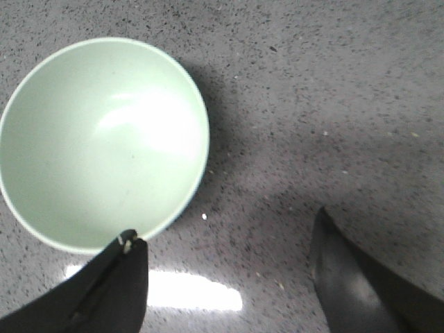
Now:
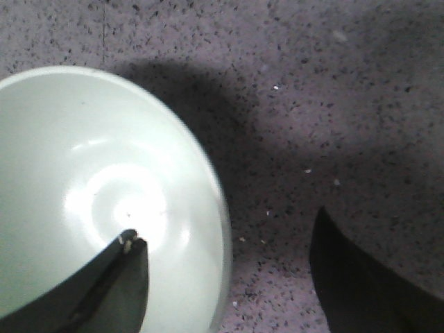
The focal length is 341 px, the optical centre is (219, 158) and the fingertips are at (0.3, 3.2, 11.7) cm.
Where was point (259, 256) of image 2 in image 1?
[222, 183]
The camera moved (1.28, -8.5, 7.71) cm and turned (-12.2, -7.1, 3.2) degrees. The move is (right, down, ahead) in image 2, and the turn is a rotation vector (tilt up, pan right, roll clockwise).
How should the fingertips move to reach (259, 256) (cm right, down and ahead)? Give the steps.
Match in image 1: (222, 183)
Lens distortion: small
Without the rotation = (222, 183) rotated by (12.2, 7.1, -3.2) degrees = (264, 108)
Parallax in y = 108 - 256 = -148 px
Pixels from centre = 108 - 158 = -50 px
Depth = (focal length · move down - pixels from centre · move ahead) / parallax = (341 · (-8.5) - (-50) · 7.71) / (-148) = (-2898.5 - (-385.5)) / (-148) = -2513 / (-148) = 17.0 cm
Right of the camera = (x - centre x) · depth / focal length = (259 - 219) · 17.0 / 341 = 2.0 cm
Down from the camera = (y - centre y) · depth / focal length = (256 - 158) · 17.0 / 341 = 4.9 cm
From the fingertips = (right, down, depth) - fingertips = (2.0, 4.9, 17.0) - (0.3, 3.2, 11.7) = (1.7, 1.7, 5.3) cm
Between the fingers? no
